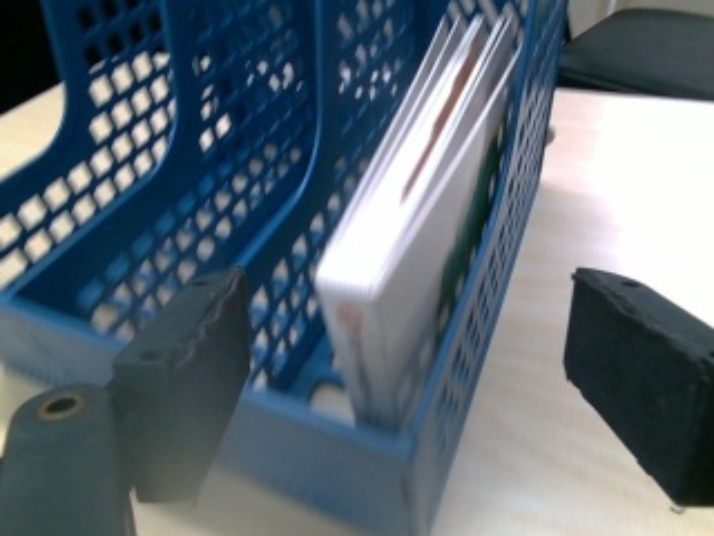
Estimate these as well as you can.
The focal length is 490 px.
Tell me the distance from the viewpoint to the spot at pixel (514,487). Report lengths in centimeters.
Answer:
19.9 centimeters.
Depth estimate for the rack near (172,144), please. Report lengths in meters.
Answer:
0.246 meters.
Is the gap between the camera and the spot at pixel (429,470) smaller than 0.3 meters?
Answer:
Yes.
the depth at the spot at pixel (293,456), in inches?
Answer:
6.3 inches.
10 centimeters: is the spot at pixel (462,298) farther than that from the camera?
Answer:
Yes.
